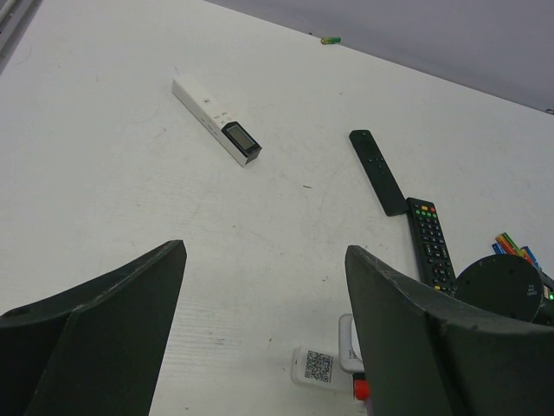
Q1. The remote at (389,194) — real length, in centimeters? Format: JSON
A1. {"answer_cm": 14.9}

